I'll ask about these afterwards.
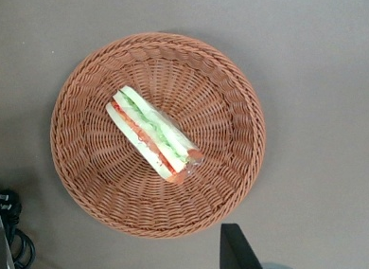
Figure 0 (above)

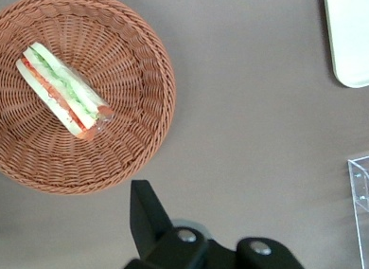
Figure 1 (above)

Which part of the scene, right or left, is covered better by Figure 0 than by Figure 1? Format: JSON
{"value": "left"}
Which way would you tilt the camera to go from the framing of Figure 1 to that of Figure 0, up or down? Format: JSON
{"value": "up"}
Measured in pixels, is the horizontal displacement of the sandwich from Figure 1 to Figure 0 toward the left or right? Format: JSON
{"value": "right"}
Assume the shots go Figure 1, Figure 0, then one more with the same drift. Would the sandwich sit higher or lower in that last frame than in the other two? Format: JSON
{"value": "lower"}
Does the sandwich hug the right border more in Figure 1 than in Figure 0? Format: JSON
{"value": "no"}
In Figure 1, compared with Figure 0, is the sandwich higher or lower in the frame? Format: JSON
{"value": "higher"}
